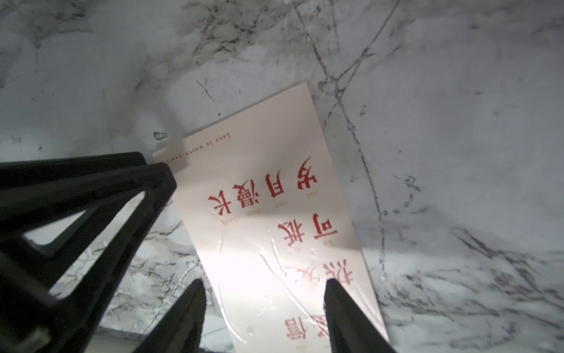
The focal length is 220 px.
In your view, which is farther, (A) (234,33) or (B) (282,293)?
(B) (282,293)

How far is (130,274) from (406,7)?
0.21 metres

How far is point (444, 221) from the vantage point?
4.19 inches

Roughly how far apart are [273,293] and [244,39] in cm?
13.3

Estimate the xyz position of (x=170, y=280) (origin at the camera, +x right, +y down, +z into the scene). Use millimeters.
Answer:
(-76, 66, 142)

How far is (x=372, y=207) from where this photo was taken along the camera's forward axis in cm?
11.1

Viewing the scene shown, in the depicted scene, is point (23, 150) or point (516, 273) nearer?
point (516, 273)

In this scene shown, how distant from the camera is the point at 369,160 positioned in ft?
0.35

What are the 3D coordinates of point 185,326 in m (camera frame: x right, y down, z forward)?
(-0.034, 0.048, 0.073)

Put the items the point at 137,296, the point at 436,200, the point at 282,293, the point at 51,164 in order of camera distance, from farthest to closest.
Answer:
the point at 137,296 → the point at 282,293 → the point at 436,200 → the point at 51,164

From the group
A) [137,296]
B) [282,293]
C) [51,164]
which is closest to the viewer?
[51,164]

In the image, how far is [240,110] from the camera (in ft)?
0.37

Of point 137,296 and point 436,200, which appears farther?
point 137,296

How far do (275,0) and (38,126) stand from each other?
0.598 feet

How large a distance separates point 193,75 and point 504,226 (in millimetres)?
164

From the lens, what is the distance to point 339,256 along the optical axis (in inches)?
4.67

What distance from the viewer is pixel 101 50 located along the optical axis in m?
0.12

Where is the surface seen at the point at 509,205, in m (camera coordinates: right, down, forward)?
(0.098, 0.012, 0.101)

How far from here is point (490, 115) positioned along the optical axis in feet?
0.31

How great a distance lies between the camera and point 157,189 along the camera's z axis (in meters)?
0.11

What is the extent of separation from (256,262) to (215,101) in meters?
0.09

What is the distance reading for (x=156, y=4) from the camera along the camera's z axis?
0.364ft

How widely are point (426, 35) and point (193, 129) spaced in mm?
119
